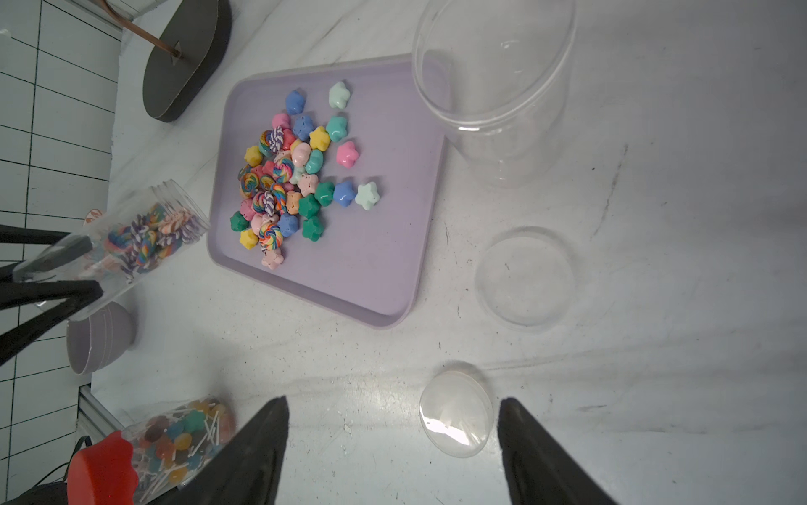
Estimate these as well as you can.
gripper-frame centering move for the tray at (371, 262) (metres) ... left: 0.02; down: 0.04
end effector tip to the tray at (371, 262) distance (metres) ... 0.18
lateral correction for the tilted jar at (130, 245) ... left
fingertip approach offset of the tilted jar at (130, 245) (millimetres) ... 142
